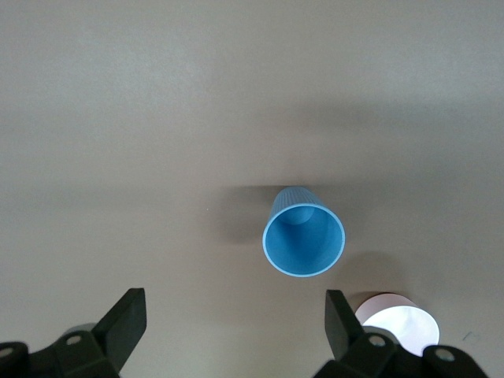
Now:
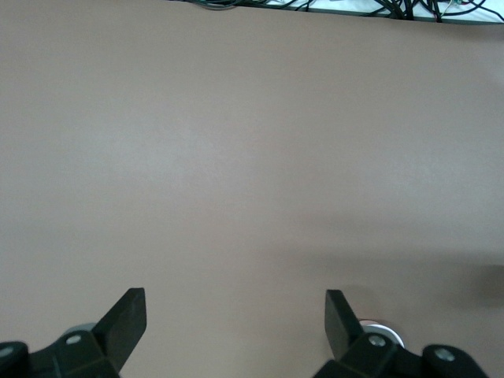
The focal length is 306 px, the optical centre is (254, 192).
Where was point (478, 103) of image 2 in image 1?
out of view
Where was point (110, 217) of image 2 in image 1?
out of view
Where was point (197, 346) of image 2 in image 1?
[163, 339]
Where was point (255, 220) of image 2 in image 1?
[221, 171]
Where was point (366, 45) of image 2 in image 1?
out of view
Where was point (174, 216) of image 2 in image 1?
[95, 176]
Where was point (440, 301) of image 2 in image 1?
[490, 261]
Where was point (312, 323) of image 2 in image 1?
[313, 302]
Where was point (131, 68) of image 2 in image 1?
out of view
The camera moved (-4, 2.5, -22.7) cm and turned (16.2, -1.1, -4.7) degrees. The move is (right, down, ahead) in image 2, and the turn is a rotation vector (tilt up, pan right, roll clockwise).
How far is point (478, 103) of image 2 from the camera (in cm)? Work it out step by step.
Match in image 1: out of view, so can't triangulate
Depth by eye ~ 59.7 cm
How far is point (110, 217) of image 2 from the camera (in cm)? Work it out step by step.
Match in image 1: out of view, so can't triangulate
Depth by eye ~ 62.3 cm
